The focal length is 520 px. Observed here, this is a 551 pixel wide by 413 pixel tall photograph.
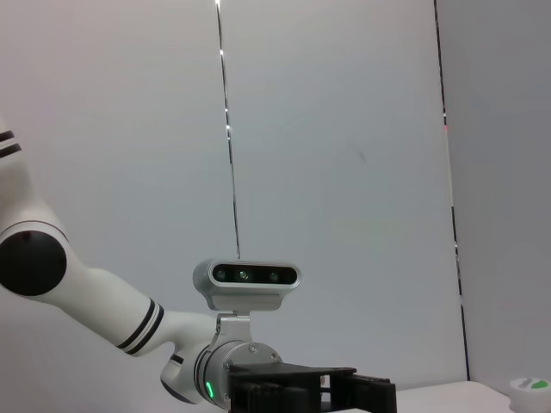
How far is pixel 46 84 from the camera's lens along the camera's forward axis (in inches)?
31.52

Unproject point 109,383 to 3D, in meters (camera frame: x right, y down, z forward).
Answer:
(-0.267, 0.274, 0.820)

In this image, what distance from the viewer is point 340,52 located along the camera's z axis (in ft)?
2.97

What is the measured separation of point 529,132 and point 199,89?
50.5 centimetres

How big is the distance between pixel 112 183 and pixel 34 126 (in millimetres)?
140

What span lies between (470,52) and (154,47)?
1.682 ft

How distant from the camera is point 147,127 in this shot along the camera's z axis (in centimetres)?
83.4

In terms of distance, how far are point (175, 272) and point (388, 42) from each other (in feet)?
1.77

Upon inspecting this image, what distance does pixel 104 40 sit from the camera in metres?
0.82

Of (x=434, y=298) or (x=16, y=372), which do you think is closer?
(x=16, y=372)

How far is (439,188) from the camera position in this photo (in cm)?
94.1

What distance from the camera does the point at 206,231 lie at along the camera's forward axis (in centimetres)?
85.3

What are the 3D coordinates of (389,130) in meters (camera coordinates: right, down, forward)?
(0.191, -0.137, 0.922)

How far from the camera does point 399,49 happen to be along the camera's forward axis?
927 millimetres

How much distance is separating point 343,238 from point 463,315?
265 millimetres

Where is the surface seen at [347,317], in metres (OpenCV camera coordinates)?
(0.114, 0.191, 0.903)

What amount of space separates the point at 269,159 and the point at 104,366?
1.379ft

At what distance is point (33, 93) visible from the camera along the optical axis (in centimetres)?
79.6

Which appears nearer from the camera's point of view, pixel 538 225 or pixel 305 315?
pixel 538 225

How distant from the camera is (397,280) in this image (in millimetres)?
922

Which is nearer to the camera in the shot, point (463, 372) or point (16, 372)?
point (16, 372)
